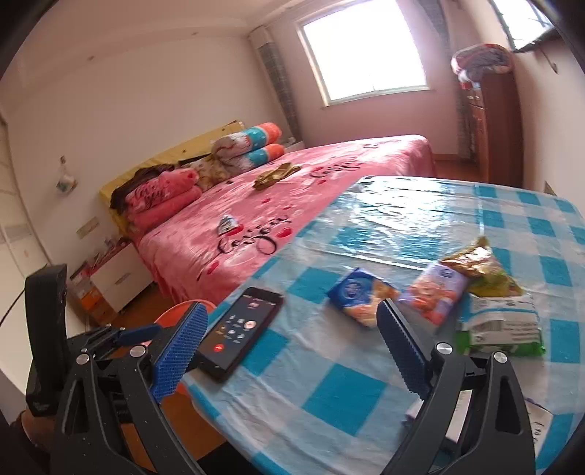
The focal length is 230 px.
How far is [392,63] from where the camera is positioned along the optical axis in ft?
6.101

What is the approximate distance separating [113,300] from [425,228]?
2.096 metres

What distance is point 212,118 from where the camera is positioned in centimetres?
236.2

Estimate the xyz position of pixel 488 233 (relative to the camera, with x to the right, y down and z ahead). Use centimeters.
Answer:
(29.7, -1.3, 24.9)

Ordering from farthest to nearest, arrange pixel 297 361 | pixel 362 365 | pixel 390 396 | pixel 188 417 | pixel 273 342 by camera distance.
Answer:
1. pixel 188 417
2. pixel 273 342
3. pixel 297 361
4. pixel 362 365
5. pixel 390 396

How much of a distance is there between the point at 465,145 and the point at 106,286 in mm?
3749

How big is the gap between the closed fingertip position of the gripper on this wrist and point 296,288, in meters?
0.170

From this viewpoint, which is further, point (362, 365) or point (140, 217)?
point (140, 217)

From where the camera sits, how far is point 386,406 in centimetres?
13.8

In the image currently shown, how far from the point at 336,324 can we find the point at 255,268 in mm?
351

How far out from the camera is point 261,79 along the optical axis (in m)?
2.750

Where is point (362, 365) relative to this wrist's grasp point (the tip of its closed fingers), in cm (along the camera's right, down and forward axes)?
(6.2, 7.7, 5.1)

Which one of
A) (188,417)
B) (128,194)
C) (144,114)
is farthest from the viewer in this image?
(144,114)

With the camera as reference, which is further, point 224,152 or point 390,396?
point 224,152

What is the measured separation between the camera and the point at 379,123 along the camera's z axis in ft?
7.857

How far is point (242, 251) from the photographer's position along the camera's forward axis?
645 mm

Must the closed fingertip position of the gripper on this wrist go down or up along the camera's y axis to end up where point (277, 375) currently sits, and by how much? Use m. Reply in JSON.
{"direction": "down", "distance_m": 0.096}

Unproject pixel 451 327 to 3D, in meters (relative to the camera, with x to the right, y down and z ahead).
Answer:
(0.157, 0.085, 0.173)

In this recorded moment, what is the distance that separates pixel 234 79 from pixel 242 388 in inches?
134.33

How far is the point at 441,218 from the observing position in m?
0.321

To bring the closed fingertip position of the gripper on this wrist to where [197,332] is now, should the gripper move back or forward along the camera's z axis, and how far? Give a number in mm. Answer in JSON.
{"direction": "back", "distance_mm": 30}

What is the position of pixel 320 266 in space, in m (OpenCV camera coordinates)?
(0.037, 0.035, 0.321)

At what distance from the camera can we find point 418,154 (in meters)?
1.164

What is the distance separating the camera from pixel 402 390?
0.144 metres

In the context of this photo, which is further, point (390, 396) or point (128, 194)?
point (128, 194)

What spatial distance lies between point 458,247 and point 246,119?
3.113 m

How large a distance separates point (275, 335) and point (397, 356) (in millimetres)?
181
